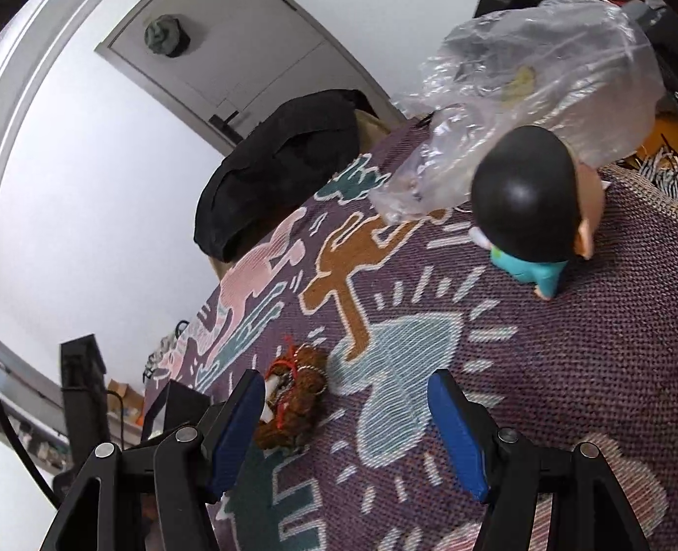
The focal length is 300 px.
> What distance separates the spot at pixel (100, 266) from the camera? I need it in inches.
Looks like 60.0 inches.
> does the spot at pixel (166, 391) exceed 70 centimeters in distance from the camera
no
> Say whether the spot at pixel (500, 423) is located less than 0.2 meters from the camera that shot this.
yes
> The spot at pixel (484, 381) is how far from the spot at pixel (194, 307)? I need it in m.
The distance is about 2.024 meters.
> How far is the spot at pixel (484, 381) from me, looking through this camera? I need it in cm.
Somewhere near 14.0 centimeters.
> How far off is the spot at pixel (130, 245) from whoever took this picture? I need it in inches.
About 60.6 inches.
